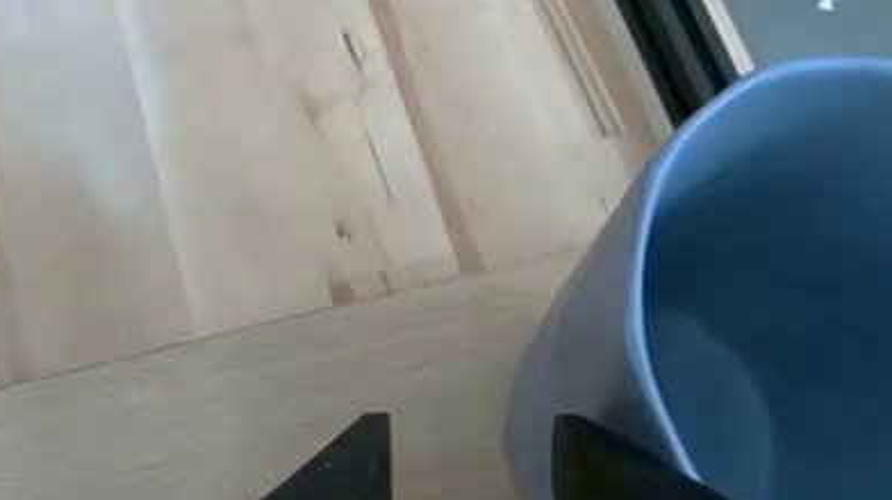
the light blue ceramic mug z distance from camera:
0.156 m
required lateral move for the light blue ceramic mug:
right
